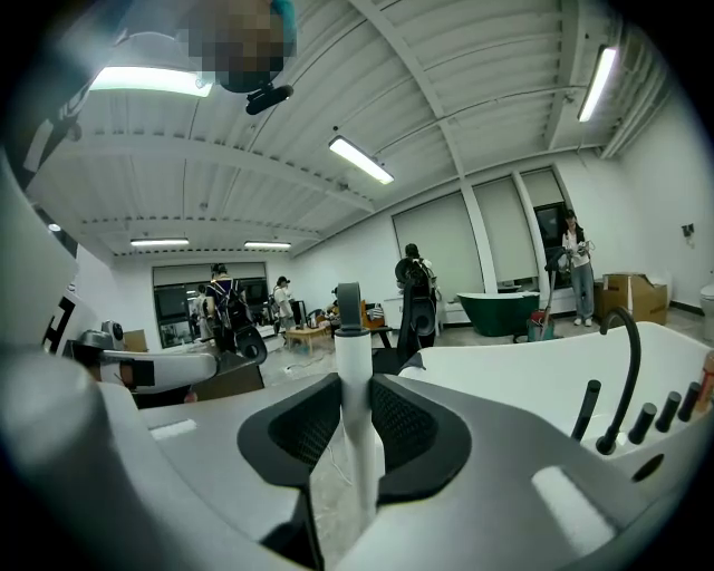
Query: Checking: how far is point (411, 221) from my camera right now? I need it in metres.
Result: 3.25 meters.
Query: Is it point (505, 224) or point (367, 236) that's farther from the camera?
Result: Point (367, 236).
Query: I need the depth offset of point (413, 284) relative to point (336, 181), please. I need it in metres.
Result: -1.55 meters.
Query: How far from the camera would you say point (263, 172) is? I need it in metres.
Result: 1.61 meters.
